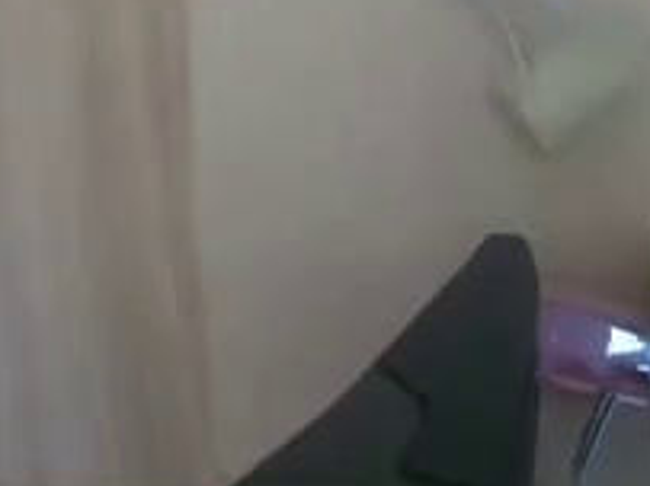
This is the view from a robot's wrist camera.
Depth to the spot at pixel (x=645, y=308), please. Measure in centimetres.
9.8 cm
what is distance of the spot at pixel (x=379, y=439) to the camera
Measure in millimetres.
65 mm
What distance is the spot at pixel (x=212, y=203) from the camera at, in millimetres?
109 mm
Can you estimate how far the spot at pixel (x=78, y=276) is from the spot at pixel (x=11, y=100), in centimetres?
2.0 cm
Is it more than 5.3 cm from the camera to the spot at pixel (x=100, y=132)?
yes
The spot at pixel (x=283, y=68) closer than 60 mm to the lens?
no
